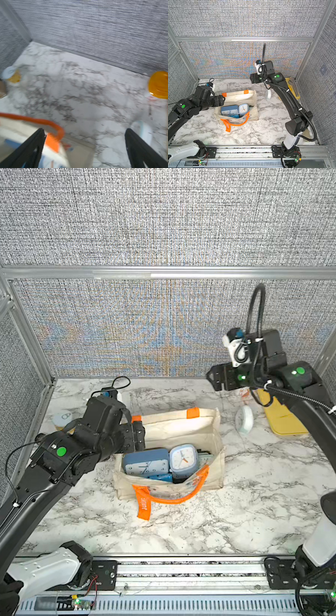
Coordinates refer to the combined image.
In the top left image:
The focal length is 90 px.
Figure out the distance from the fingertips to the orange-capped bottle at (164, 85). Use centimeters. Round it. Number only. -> 35
